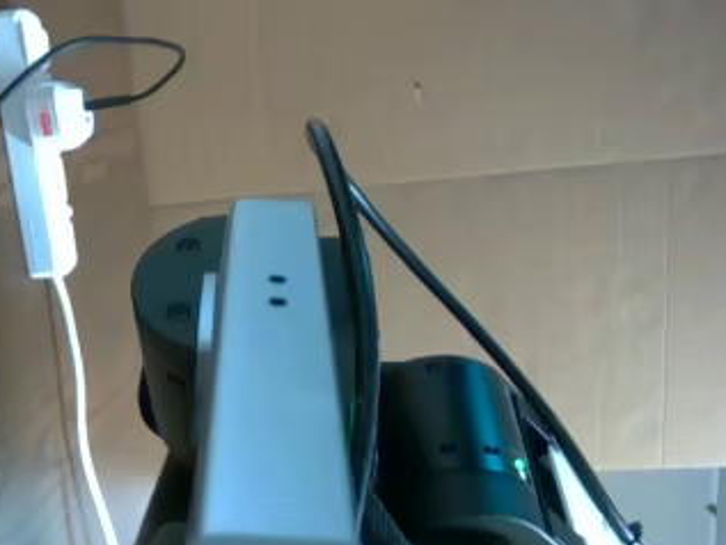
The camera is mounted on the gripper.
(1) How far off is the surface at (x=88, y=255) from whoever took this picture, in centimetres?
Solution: 70.9 centimetres
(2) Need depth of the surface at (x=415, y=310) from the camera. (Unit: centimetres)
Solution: 99.1 centimetres
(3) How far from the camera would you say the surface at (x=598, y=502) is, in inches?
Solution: 12.3 inches
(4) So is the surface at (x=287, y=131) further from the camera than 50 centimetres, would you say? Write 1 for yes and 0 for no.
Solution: 1
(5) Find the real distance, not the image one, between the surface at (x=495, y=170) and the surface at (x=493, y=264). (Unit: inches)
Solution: 4.7 inches
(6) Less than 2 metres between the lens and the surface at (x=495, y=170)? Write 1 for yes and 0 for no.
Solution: 1
